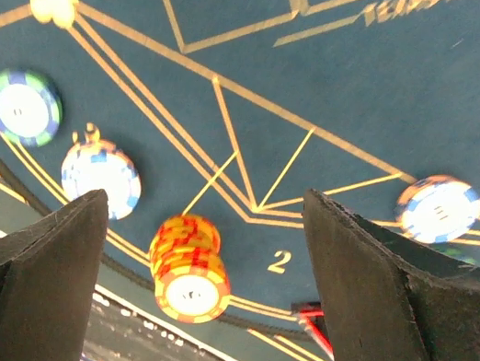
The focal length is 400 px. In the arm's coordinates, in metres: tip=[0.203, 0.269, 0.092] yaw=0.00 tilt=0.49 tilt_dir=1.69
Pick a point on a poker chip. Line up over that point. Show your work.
Poker chip: at (23, 98)
Going straight down, the gripper lands at: (213, 149)
Gap right in the image ≈ -0.099 m
Gap up in the image ≈ 0.031 m
Image right, in the arm's axes = (cos(yaw), sin(yaw)) = (cos(0.00), sin(0.00)) = (1.000, 0.000)
Image up, in the arm's axes = (-sin(yaw), cos(yaw)) = (0.000, 1.000)
Move = gap right × image right + gap up × image up = -0.099 × (1.000, 0.000) + 0.031 × (0.000, 1.000) = (-0.099, 0.031) m
New position = tip + move = (0.203, 0.269) + (-0.099, 0.031) = (0.104, 0.300) m
Length of the move = √((-0.099)² + 0.031²) = 0.104 m
Lined up before the move (within 0.02 m)? 0.104 ≥ 0.02, so no
